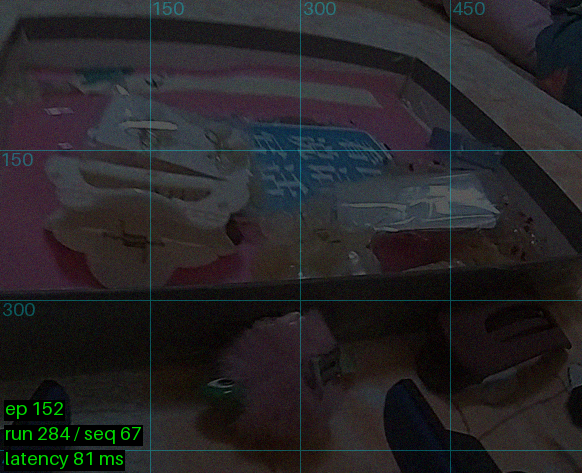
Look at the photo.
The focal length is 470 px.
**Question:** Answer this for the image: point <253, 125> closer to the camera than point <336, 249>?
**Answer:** No

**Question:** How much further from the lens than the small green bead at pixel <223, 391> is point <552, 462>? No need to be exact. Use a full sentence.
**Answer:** Along the depth axis, point <552, 462> lies beyond the small green bead at pixel <223, 391> by 3 cm.

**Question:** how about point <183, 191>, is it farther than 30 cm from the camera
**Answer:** No

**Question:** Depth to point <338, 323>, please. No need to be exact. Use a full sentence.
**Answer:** Point <338, 323> appears at a camera distance of 15 cm.

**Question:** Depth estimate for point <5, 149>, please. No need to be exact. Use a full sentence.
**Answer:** Looking through the camera, point <5, 149> is about 19 cm away.

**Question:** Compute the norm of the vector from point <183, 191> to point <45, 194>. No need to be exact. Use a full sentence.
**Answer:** The Euclidean distance from point <183, 191> to point <45, 194> measures 6 cm.

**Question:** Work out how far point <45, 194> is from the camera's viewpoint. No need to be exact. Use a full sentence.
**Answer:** The distance from the camera to point <45, 194> is 18 cm.

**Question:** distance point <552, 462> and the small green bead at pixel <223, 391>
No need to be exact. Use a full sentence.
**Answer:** The vector from point <552, 462> to the small green bead at pixel <223, 391> has a length of 13 cm.

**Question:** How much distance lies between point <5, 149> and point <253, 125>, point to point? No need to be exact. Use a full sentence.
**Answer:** The direct distance between point <5, 149> and point <253, 125> works out to 14 cm.

